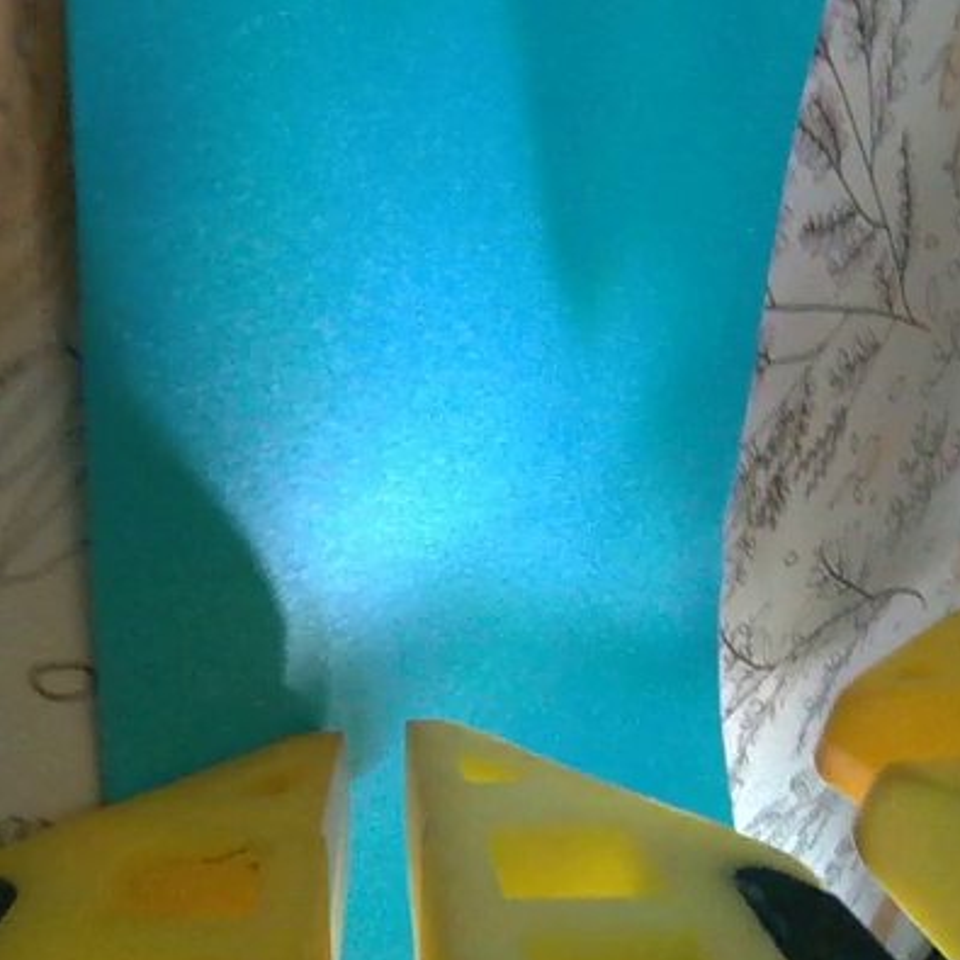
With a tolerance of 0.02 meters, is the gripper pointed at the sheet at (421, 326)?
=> nope
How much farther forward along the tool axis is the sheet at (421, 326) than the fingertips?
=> 0.011 meters ahead.
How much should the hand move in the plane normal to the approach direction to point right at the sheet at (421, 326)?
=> The gripper should go 0.004 meters right and 0.042 meters up.
